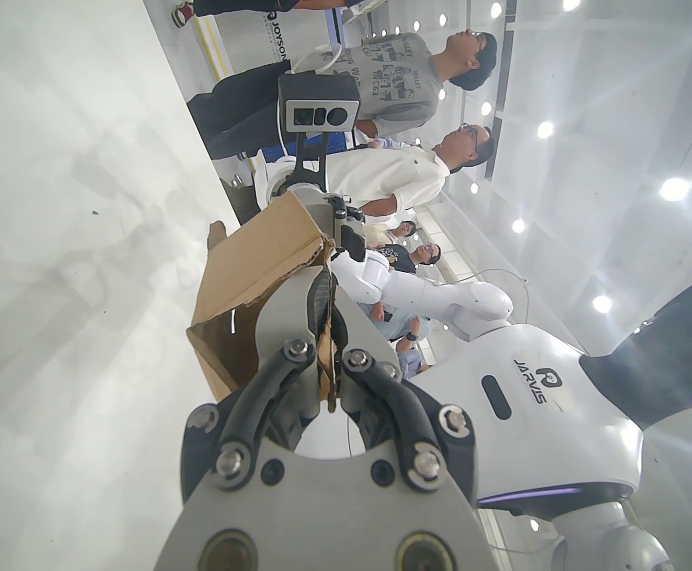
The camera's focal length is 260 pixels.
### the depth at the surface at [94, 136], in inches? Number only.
10.6

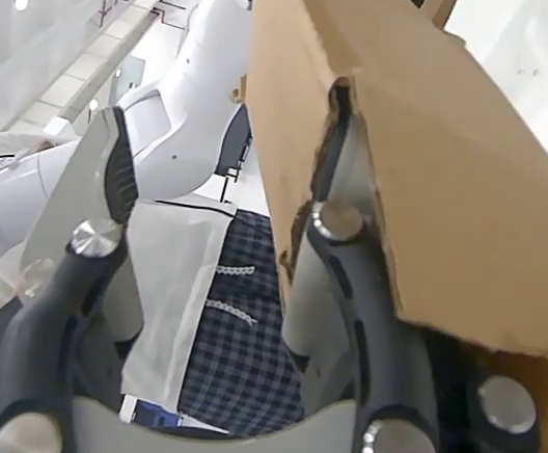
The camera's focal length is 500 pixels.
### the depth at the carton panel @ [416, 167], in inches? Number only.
3.5

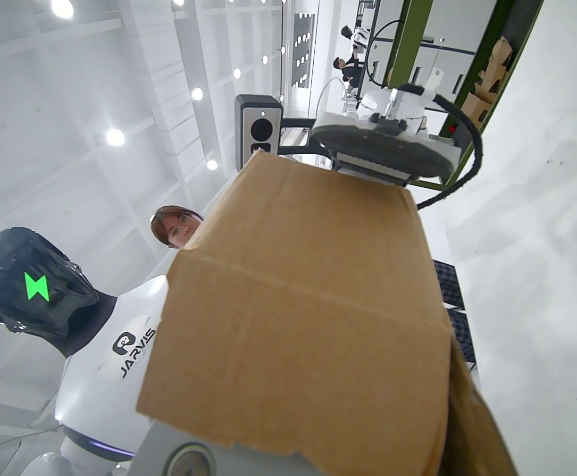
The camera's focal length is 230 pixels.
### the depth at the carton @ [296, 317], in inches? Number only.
2.1

